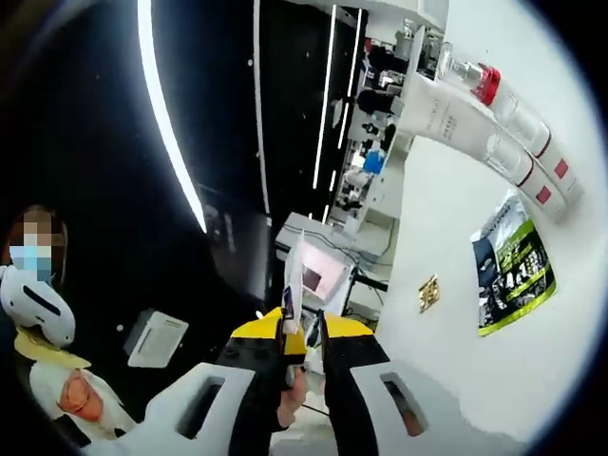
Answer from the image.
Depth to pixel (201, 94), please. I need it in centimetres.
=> 174.2 centimetres
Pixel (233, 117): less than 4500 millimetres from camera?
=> Yes
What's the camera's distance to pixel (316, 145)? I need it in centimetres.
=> 502.2 centimetres
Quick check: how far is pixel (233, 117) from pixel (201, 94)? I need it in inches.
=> 26.0 inches
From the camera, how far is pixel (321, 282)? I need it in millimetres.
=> 863 millimetres
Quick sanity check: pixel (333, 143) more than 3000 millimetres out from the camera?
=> Yes
